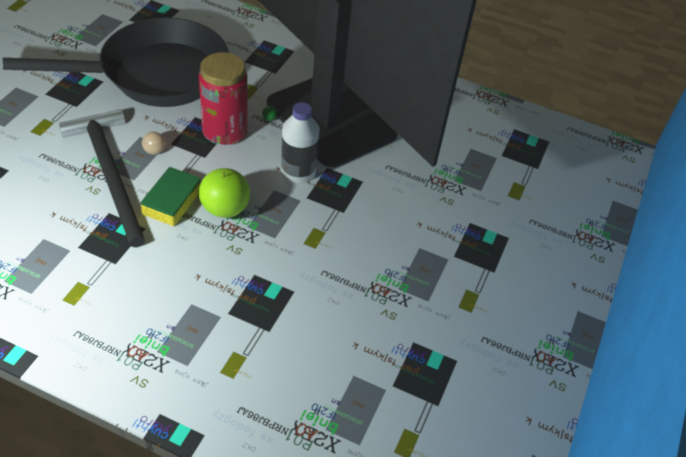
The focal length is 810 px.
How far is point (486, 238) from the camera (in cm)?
135.9
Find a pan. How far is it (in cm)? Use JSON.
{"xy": [145, 60], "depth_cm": 157.8}
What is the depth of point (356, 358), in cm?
118.7
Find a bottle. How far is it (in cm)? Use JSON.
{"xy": [299, 145], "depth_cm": 133.6}
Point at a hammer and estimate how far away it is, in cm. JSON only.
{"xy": [108, 166], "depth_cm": 135.8}
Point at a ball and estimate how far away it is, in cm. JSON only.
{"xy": [269, 113], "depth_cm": 148.1}
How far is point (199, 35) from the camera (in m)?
1.606
